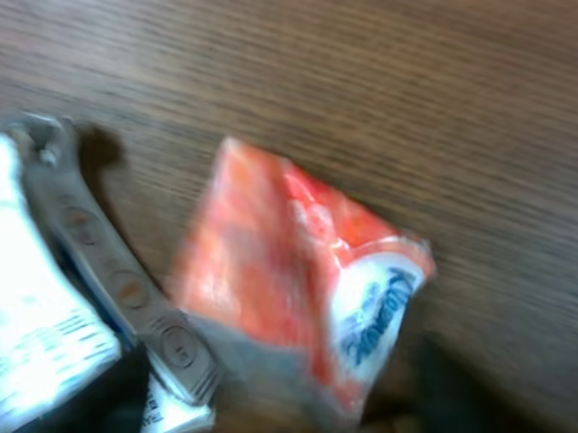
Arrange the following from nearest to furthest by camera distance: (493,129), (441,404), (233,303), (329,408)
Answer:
(441,404), (233,303), (493,129), (329,408)

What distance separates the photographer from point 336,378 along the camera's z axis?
11.1 cm

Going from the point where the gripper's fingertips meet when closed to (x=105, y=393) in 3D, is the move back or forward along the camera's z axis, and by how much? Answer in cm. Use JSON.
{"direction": "back", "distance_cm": 3.0}

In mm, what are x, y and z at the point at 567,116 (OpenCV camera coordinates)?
(91, -33, 126)

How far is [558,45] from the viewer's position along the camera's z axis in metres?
0.123

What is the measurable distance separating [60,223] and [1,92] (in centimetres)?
5.8

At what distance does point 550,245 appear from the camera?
13.4 cm

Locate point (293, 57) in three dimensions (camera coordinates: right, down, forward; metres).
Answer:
(0.001, -0.053, 0.129)

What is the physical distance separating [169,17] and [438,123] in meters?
0.096

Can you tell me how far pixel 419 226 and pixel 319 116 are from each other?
2.01 inches

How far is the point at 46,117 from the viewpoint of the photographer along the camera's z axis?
0.438 feet

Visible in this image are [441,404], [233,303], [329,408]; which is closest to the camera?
[441,404]

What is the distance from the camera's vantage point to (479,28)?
0.123m

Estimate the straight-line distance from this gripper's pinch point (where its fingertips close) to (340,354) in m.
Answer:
0.022

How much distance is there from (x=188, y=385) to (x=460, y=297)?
99mm

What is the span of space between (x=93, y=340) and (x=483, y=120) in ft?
0.472

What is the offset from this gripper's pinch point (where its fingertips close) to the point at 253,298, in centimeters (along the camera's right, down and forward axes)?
(-0.8, -1.2, 0.9)

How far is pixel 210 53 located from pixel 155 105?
2.6cm

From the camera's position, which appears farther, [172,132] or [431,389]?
[172,132]

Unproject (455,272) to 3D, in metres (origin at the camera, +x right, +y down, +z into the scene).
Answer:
(0.059, 0.020, 0.137)

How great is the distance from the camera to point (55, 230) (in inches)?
4.67

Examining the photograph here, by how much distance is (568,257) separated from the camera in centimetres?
13.4

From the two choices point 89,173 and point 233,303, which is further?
point 89,173

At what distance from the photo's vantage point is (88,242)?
0.410 ft

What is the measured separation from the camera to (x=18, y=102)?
0.137 meters

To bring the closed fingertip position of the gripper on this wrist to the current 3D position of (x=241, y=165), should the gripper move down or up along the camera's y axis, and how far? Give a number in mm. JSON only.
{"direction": "up", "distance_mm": 48}

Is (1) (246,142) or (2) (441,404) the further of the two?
(1) (246,142)
